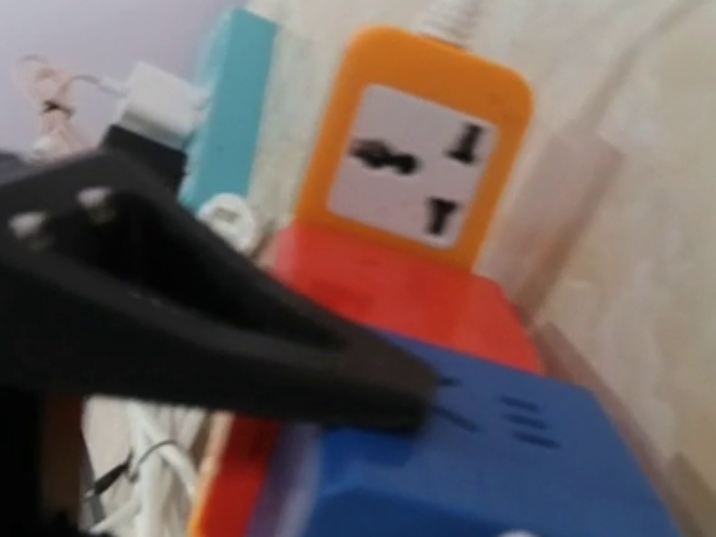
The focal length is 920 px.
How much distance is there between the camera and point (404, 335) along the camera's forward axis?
0.546ft

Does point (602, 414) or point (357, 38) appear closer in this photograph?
point (602, 414)

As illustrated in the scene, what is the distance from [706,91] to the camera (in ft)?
0.700

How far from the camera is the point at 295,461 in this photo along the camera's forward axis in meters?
0.143

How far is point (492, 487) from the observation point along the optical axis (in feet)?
0.410

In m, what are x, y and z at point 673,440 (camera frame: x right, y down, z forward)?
(0.066, 0.035, 0.186)

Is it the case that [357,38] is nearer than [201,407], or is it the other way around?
[201,407]

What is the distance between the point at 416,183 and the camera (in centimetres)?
22.9

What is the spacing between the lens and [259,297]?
150mm

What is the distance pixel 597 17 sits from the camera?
265 millimetres

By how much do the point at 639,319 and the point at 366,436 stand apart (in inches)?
4.05

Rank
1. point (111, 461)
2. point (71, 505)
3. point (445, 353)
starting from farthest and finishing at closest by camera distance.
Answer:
point (111, 461) > point (71, 505) > point (445, 353)

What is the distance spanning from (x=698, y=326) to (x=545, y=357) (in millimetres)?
50

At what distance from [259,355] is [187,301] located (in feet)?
0.121

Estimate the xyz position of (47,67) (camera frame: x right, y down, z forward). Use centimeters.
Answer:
(-18.2, -12.0, 52.2)

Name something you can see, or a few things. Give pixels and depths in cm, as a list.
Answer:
- orange socket strip [429,131]: 22.4 cm

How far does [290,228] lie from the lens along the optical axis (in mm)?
228

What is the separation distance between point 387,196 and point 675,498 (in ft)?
0.327
